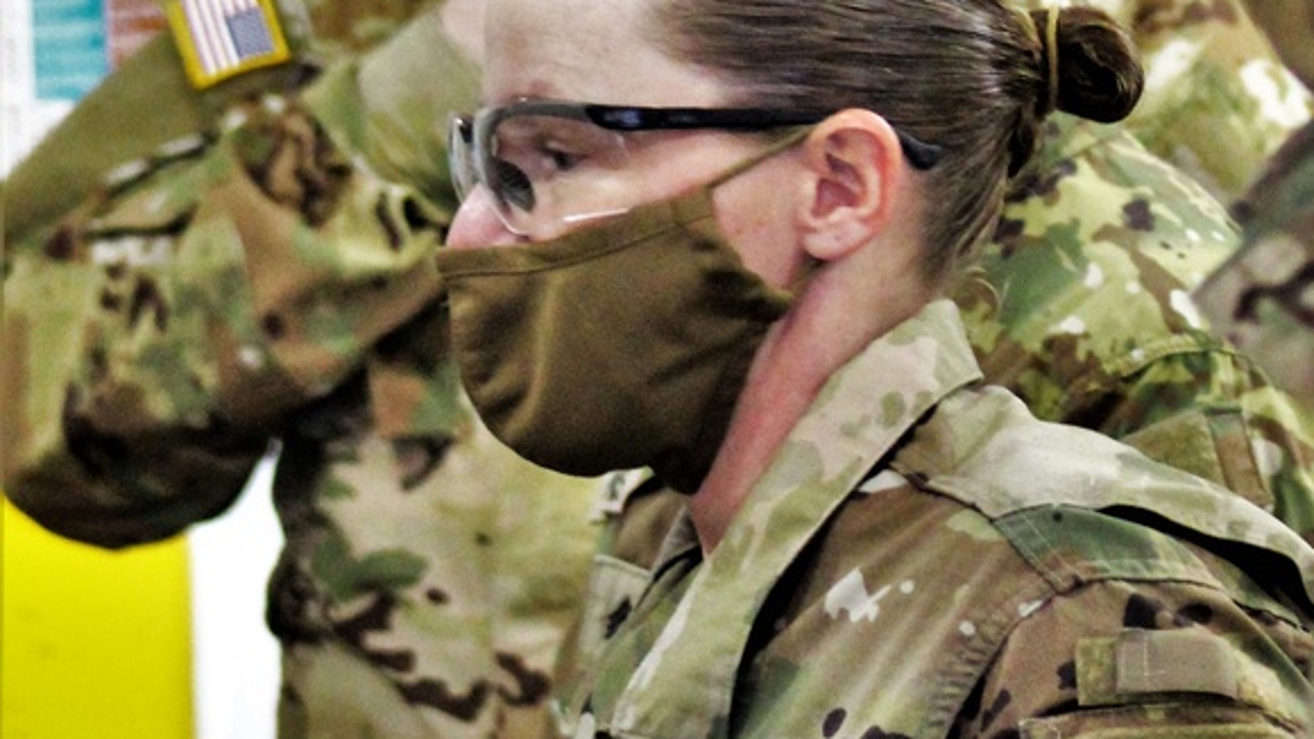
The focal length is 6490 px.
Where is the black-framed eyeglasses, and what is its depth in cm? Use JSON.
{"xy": [592, 143], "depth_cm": 213.4}
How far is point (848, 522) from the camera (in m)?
2.122
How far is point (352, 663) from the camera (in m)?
2.976
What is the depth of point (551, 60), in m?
2.135
